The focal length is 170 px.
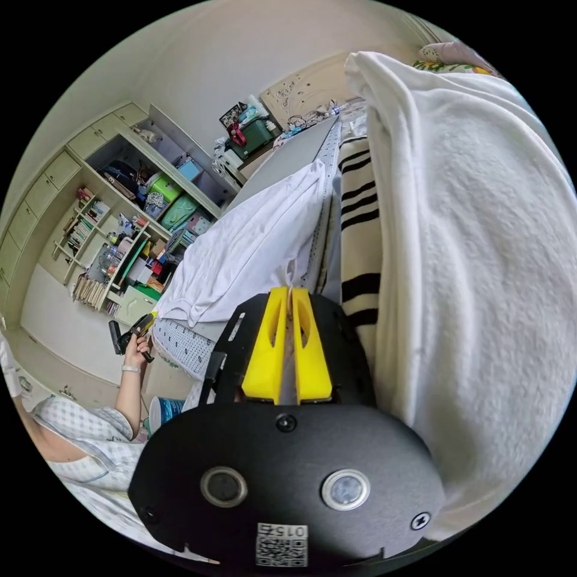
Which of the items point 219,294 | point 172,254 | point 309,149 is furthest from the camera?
point 172,254

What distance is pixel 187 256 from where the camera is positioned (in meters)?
0.557

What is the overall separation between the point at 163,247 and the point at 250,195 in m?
2.080

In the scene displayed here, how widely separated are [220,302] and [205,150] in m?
2.937

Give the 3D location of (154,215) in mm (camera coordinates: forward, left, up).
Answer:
(1777, 1898, 1082)

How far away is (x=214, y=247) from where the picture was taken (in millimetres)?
444

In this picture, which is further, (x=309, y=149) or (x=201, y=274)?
(x=309, y=149)

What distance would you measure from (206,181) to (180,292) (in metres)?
3.035

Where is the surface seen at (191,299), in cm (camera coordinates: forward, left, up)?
(37.6, 24.4, -1.4)

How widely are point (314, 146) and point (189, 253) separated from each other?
69.0 centimetres

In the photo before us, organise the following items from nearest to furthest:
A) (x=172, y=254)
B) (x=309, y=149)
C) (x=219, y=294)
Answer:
(x=219, y=294)
(x=309, y=149)
(x=172, y=254)

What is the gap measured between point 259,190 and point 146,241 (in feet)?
7.501

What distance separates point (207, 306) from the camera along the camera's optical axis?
317mm

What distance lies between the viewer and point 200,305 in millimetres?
328

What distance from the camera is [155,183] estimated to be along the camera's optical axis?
166.7cm

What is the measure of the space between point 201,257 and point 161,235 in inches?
86.01

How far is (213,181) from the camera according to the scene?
251.9cm

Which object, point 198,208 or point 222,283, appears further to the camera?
point 198,208

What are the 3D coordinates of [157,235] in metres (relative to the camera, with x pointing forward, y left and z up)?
(1.866, 1.868, 0.807)

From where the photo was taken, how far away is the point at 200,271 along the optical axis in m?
0.419

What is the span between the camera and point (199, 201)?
2.112m

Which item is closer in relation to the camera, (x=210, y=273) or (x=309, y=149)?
(x=210, y=273)

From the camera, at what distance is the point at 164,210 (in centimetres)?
186.8
